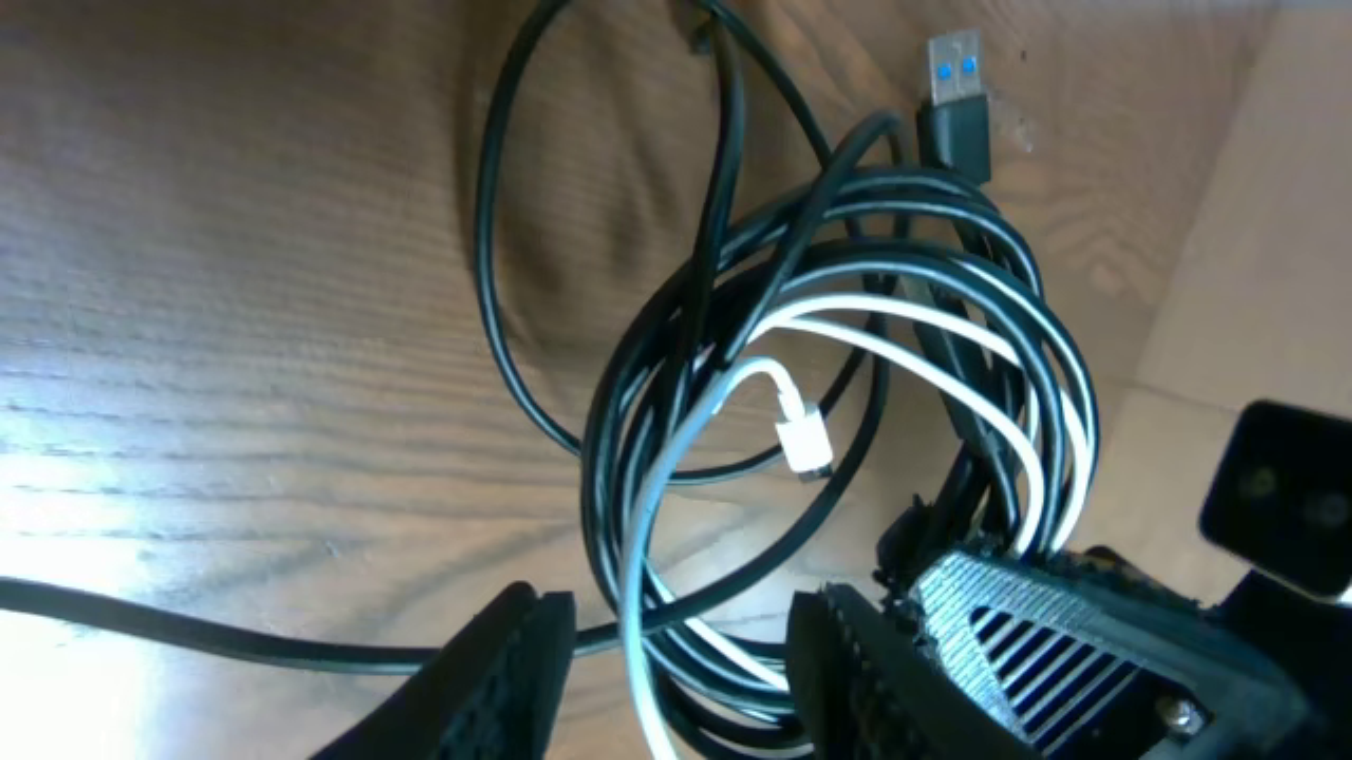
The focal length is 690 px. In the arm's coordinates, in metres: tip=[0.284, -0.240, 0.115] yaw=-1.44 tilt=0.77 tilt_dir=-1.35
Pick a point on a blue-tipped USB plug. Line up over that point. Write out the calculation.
Blue-tipped USB plug: at (962, 96)
Going straight down, the gripper lands at: (344, 374)
Error right in the picture ≈ 0.274 m
Error up in the picture ≈ 0.070 m
Picture right, in the arm's axes = (cos(yaw), sin(yaw)) = (cos(-1.44), sin(-1.44)) = (0.130, -0.991)
Picture up, in the arm's axes = (-sin(yaw), cos(yaw)) = (0.991, 0.130)
Move = error right · picture right + error up · picture up = 0.274 · (0.130, -0.991) + 0.070 · (0.991, 0.130) = (0.105, -0.262) m
Goal = tip + move = (0.284, -0.240) + (0.105, -0.262) = (0.389, -0.502) m
Length of the move = √(0.105² + (-0.262)²) = 0.282 m
Lined up to begin with (within 0.02 m)? 0.282 ≥ 0.02, so no
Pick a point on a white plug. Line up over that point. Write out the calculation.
White plug: at (803, 440)
Going straight down, the gripper lands at: (344, 374)
Error right in the picture ≈ 0.063 m
Error up in the picture ≈ -0.003 m
Picture right, in the arm's axes = (cos(yaw), sin(yaw)) = (cos(-1.44), sin(-1.44)) = (0.130, -0.991)
Picture up, in the arm's axes = (-sin(yaw), cos(yaw)) = (0.991, 0.130)
Move = error right · picture right + error up · picture up = 0.063 · (0.130, -0.991) + (-0.003) · (0.991, 0.130) = (0.005, -0.063) m
Goal = tip + move = (0.284, -0.240) + (0.005, -0.063) = (0.289, -0.303) m
Length of the move = √(0.005² + (-0.063)²) = 0.063 m
Lined up to begin with (within 0.02 m)? 0.063 ≥ 0.02, so no
